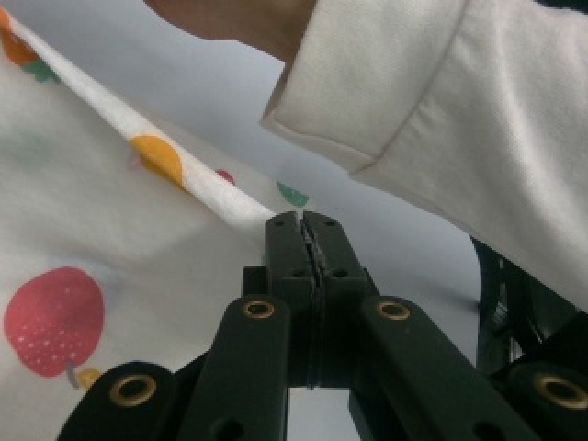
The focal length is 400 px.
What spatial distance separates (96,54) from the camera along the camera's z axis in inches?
8.50

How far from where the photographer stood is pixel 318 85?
0.482 ft

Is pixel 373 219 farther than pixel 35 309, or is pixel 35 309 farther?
pixel 373 219

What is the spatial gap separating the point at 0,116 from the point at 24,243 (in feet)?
0.215

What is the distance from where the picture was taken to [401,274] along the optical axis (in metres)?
0.254

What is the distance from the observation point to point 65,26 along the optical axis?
0.707 feet

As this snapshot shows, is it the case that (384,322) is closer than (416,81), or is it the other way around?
(384,322)

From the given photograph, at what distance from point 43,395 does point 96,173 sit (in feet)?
0.314

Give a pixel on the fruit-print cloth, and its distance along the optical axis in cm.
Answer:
(43, 228), 15.1 cm

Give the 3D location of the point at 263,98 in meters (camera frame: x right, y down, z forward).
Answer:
(-0.021, -0.084, 0.273)

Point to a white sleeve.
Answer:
(502,138)

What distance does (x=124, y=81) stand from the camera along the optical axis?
0.216 meters

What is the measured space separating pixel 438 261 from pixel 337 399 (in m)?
0.134

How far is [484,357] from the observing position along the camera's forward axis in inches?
10.21

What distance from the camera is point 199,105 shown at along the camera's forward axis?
0.238m

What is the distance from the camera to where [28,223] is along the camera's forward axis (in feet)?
0.490

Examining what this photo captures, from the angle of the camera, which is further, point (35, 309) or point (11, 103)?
point (11, 103)

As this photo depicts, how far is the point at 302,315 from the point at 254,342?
0.020 metres

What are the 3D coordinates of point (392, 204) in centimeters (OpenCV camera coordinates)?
(6.9, -1.1, 28.6)
